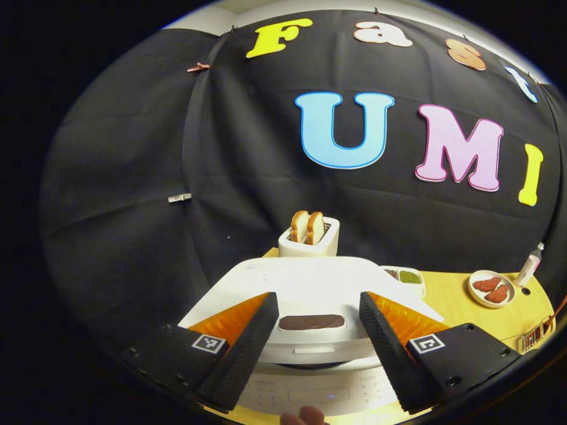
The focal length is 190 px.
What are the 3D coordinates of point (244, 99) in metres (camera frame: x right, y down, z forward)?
(-0.180, -0.518, 0.633)

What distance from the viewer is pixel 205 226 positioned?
34.36 inches

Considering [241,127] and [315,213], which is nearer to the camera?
[315,213]

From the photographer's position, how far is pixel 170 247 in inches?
29.84

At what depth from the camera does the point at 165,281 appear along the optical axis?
71.1cm

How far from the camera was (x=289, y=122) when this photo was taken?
0.610m

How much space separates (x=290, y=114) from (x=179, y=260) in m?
0.870

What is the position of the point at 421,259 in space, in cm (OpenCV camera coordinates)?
(51.8, 20.6, 55.8)

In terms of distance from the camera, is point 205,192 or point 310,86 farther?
point 205,192

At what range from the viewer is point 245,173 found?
0.734 metres

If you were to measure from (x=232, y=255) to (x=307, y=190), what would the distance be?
53.9 cm

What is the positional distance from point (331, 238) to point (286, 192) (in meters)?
0.309

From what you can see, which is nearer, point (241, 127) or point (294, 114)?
point (294, 114)

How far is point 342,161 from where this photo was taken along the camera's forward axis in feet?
1.914

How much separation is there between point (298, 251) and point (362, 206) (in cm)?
31.7

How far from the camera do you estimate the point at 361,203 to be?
603 mm

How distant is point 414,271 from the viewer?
46.6 cm
